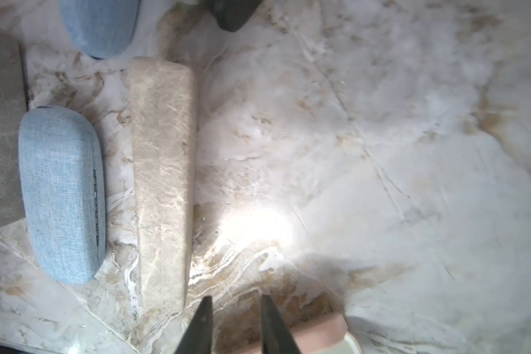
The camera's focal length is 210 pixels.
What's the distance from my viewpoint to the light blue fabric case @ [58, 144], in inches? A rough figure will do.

6

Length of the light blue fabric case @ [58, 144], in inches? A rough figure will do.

6

